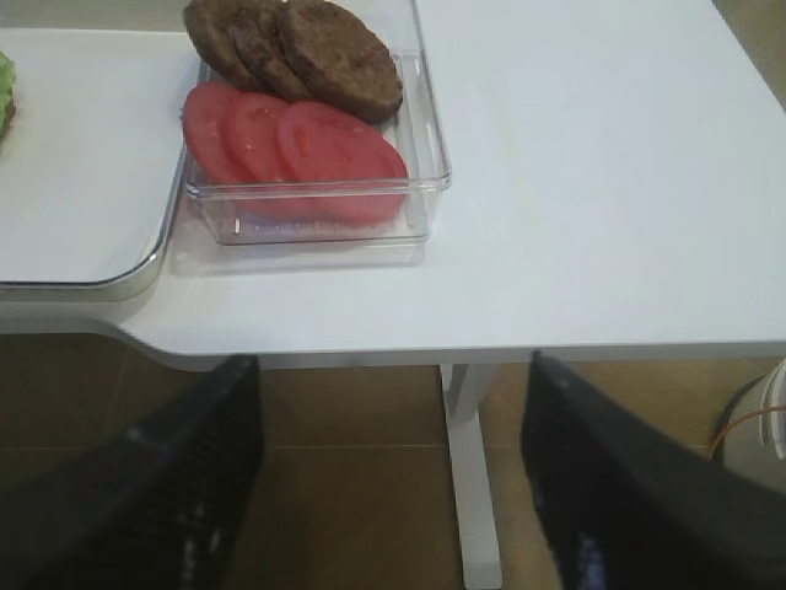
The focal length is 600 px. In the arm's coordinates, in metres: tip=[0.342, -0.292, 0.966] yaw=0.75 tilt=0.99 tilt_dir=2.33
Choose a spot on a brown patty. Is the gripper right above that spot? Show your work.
Brown patty: at (337, 55)
Going straight down, the gripper lands at: (396, 550)
Offset right in the picture ≈ -0.038 m
Offset up in the picture ≈ 0.275 m
Picture right, in the arm's axes = (cos(yaw), sin(yaw)) = (cos(0.75), sin(0.75)) = (0.732, 0.682)
Picture up, in the arm's axes = (-sin(yaw), cos(yaw)) = (-0.682, 0.732)
Move = offset right * picture right + offset up * picture up = -0.038 * (0.732, 0.682) + 0.275 * (-0.682, 0.732) = (-0.215, 0.175) m
New position = tip + move = (0.342, -0.292) + (-0.215, 0.175) = (0.127, -0.117) m
Distance to move = sqrt((-0.215)^2 + 0.175^2) = 0.277 m
Lined up (within 0.02 m)? 0.277 >= 0.02, so no
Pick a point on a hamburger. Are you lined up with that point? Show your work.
Hamburger: at (6, 66)
Going straight down, the gripper lands at: (396, 550)
Offset right in the picture ≈ -0.240 m
Offset up in the picture ≈ 0.266 m
Picture right, in the arm's axes = (cos(yaw), sin(yaw)) = (cos(0.75), sin(0.75)) = (0.732, 0.682)
Picture up, in the arm's axes = (-sin(yaw), cos(yaw)) = (-0.682, 0.732)
Move = offset right * picture right + offset up * picture up = -0.240 * (0.732, 0.682) + 0.266 * (-0.682, 0.732) = (-0.357, 0.031) m
New position = tip + move = (0.342, -0.292) + (-0.357, 0.031) = (-0.015, -0.261) m
Distance to move = sqrt((-0.357)^2 + 0.031^2) = 0.358 m
Lined up (within 0.02 m)? 0.358 >= 0.02, so no
